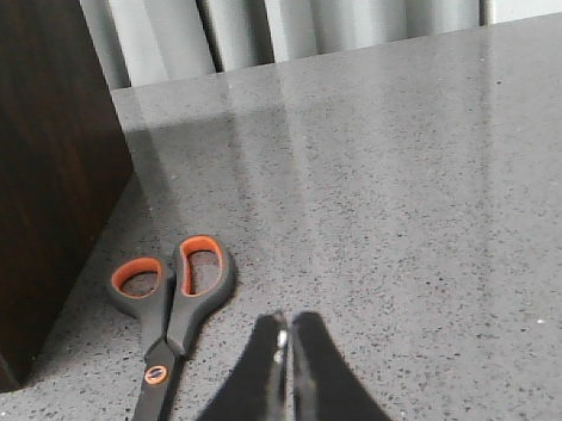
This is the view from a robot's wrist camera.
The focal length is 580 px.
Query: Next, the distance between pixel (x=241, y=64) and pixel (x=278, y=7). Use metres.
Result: 0.086 metres
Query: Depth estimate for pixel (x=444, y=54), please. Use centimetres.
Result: 64.3 centimetres
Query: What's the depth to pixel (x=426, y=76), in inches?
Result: 23.4 inches
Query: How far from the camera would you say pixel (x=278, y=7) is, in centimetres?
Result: 68.3 centimetres
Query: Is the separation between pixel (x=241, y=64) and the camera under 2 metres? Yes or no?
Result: yes
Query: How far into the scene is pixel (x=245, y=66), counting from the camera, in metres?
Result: 0.732 metres
